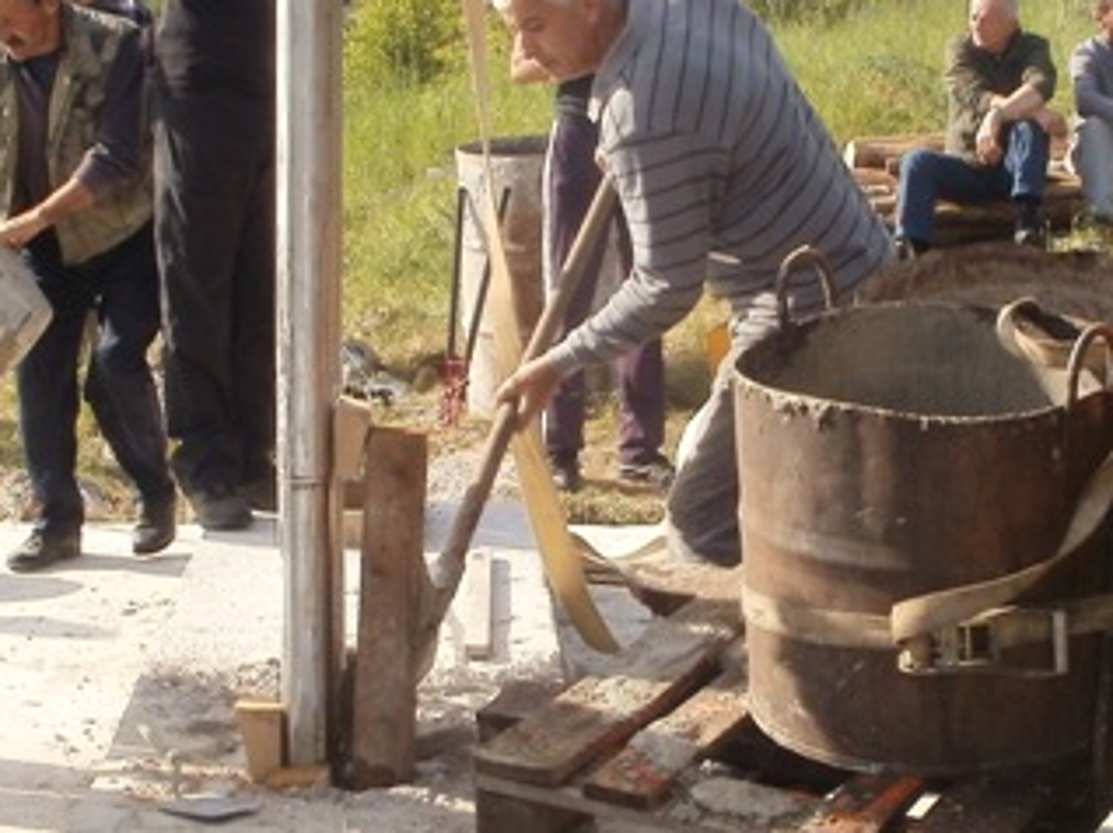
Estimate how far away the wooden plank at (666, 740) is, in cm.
397.3
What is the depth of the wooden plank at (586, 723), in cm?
405.1
